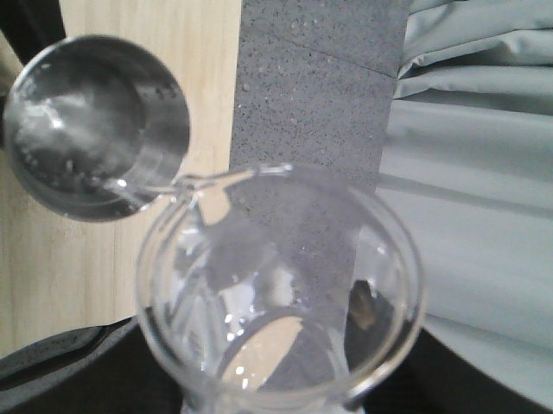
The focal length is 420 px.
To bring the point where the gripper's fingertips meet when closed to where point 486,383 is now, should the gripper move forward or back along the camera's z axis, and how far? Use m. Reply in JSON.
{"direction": "back", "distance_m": 0.048}

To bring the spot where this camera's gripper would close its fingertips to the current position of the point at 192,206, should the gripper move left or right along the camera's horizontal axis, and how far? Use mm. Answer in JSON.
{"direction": "left", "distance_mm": 31}

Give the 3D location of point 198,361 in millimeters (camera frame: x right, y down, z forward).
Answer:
(-16, 32, 82)

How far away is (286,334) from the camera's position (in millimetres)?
115

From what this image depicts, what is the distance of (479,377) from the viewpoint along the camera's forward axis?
7.1 centimetres

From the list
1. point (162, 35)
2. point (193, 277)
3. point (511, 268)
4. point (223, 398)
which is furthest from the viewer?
point (511, 268)

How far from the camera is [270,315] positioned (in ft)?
0.386

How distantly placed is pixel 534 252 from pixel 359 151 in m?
0.245

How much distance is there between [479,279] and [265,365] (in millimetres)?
500

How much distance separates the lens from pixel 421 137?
572 millimetres

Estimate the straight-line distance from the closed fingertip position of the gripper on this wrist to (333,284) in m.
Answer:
0.018

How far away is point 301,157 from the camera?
44.2 cm

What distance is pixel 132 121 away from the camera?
11.4 centimetres

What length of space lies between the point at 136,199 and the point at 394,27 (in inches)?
20.03

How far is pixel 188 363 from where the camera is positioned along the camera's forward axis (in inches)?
2.96

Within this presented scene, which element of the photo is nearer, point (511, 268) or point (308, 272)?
point (308, 272)

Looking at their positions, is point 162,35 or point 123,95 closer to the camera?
point 123,95

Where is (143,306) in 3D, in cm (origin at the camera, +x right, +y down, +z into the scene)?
(-3.3, 2.6, 10.4)

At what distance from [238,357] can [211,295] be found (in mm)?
19

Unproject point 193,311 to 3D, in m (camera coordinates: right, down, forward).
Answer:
(-0.019, 0.025, 0.094)

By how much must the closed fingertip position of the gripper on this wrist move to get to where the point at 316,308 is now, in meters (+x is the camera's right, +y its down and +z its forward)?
(0.010, -0.001, 0.003)

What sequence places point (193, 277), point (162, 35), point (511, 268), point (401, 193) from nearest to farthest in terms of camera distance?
point (193, 277)
point (162, 35)
point (511, 268)
point (401, 193)

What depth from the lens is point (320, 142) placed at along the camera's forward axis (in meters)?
0.464

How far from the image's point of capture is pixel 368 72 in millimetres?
514

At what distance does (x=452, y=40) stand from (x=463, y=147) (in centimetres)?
13.2

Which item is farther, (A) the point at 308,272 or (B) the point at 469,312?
(B) the point at 469,312

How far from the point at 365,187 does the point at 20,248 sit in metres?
0.437
